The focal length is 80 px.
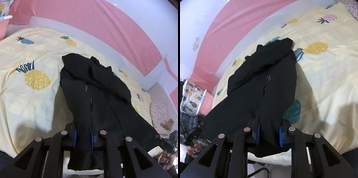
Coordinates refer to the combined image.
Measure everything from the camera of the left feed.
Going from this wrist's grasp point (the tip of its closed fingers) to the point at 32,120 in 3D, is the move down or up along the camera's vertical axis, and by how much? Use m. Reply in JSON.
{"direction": "down", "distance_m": 0.043}

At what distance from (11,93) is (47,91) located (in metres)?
0.14

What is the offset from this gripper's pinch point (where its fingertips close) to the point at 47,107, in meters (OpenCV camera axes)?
(-0.123, 0.017, 0.115)

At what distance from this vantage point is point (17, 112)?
16.9cm

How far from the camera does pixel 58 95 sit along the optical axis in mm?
303

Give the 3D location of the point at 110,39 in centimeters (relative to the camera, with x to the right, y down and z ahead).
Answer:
(24.7, -55.1, 79.4)

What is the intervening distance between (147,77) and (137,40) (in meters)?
0.63

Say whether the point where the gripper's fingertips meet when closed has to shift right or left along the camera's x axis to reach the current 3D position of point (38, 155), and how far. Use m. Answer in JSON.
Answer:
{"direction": "left", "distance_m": 0.028}

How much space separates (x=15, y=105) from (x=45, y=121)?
0.10 m

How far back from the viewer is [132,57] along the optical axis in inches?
36.08

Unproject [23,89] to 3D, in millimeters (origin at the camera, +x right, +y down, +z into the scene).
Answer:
(-220, -3, 222)

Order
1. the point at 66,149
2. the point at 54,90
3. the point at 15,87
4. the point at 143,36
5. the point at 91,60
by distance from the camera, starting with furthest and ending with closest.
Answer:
1. the point at 143,36
2. the point at 91,60
3. the point at 54,90
4. the point at 15,87
5. the point at 66,149

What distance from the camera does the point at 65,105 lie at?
29.2 centimetres

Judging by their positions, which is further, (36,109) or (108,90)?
(108,90)

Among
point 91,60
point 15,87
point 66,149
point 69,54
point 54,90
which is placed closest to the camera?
point 66,149

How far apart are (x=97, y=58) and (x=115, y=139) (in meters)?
0.83

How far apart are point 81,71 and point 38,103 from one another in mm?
257

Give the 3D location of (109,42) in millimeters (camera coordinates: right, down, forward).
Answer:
(241, -521, 818)

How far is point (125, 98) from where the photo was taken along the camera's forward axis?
0.51 meters

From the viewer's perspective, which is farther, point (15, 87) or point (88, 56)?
point (88, 56)

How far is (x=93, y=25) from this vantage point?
0.69 m

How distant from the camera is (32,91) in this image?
0.793 ft

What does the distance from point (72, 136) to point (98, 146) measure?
0.088 feet

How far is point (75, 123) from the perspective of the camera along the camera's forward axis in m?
0.09

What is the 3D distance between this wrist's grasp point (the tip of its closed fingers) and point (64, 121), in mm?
152

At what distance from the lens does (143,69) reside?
3.332ft

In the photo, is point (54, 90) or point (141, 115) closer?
point (54, 90)
